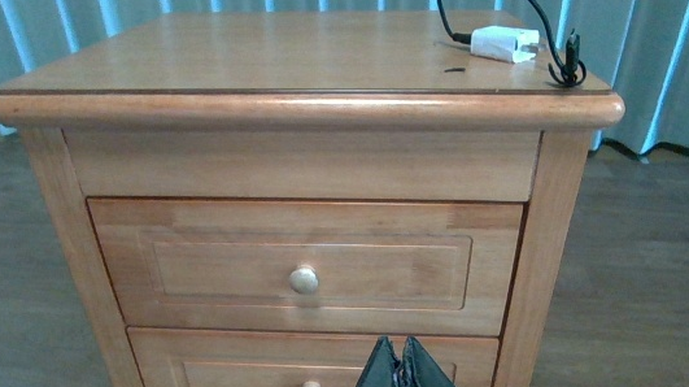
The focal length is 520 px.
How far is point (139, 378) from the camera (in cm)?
55.8
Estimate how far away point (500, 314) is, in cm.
48.1
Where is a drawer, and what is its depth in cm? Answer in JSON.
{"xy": [421, 269], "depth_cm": 45.7}
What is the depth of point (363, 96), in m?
0.38
